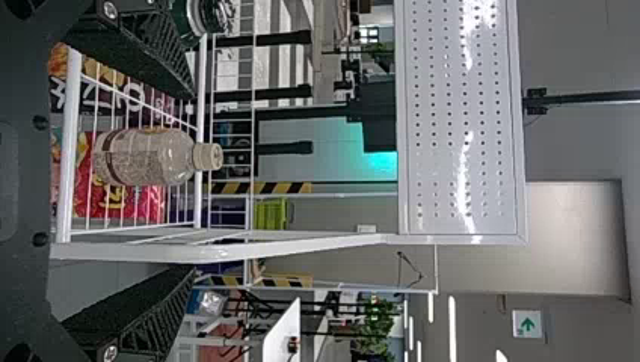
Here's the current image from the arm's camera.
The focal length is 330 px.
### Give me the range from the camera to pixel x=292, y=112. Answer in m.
roughly 1.51 metres

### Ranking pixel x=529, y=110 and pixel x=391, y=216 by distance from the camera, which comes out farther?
pixel x=391, y=216

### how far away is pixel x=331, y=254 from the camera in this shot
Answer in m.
roughly 2.16 metres

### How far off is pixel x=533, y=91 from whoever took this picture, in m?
roughly 1.36 metres

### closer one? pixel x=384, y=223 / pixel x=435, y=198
pixel x=435, y=198

